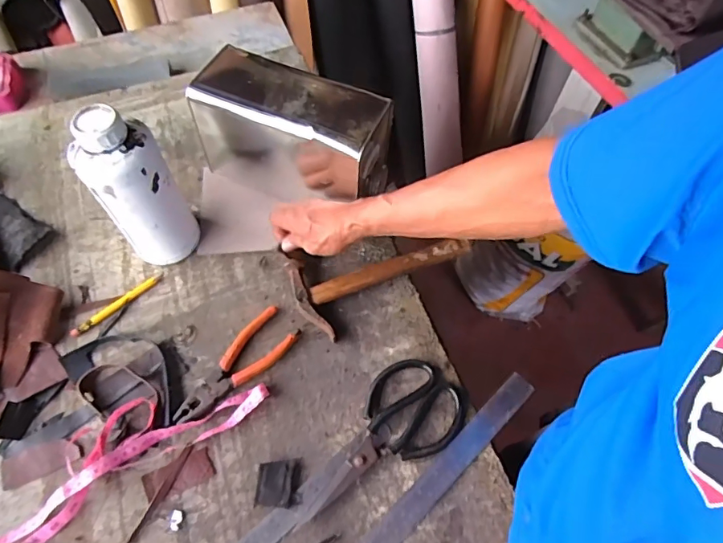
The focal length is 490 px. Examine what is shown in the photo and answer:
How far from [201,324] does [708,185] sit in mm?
533

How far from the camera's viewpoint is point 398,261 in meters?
0.620

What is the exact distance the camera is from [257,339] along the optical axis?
0.599 m

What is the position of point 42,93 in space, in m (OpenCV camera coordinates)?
(-0.553, -0.309, 0.845)

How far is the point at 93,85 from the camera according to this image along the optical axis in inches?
32.83

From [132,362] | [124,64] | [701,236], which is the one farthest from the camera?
[124,64]

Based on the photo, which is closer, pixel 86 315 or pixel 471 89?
pixel 86 315

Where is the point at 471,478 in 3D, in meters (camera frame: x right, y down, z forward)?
(0.118, 0.220, 0.518)

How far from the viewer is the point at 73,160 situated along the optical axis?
1.636ft

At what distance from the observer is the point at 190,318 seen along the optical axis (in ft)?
2.008

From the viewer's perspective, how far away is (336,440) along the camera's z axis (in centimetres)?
53.6

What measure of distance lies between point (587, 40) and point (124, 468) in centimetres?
108.3

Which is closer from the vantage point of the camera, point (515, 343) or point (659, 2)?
point (659, 2)

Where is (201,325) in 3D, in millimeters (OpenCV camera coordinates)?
(-200, 68, 608)

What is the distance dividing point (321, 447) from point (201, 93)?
43.5 cm

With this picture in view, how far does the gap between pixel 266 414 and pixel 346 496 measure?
0.416 feet

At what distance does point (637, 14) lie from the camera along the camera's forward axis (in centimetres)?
76.0

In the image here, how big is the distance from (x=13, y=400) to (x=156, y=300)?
0.186 m

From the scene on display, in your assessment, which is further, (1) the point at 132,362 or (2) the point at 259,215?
(2) the point at 259,215

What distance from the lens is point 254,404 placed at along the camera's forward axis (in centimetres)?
54.3

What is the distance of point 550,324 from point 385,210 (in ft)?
3.837

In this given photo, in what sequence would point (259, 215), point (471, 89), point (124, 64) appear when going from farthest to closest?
1. point (471, 89)
2. point (124, 64)
3. point (259, 215)

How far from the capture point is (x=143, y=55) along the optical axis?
913 mm
